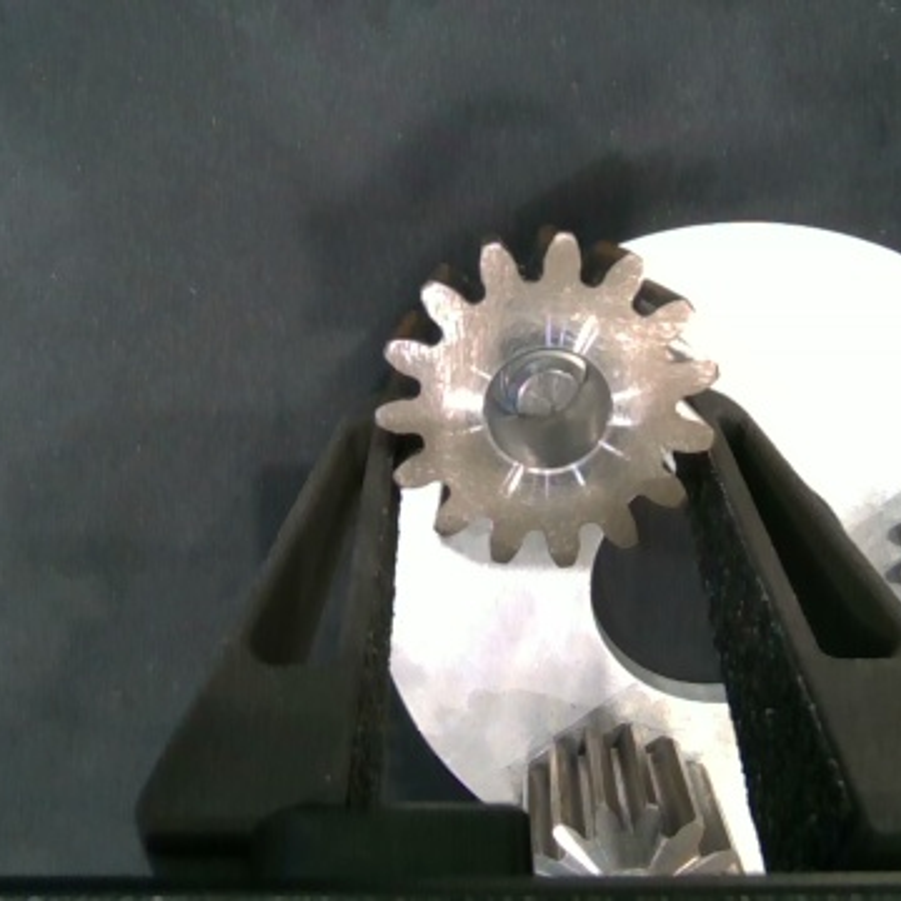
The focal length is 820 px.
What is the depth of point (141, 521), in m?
0.17
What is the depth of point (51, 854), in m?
0.20
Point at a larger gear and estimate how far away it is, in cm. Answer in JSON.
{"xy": [544, 431], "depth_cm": 10.2}
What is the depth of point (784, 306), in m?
0.14
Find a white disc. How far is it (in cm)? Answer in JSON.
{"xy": [852, 326], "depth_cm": 14.5}
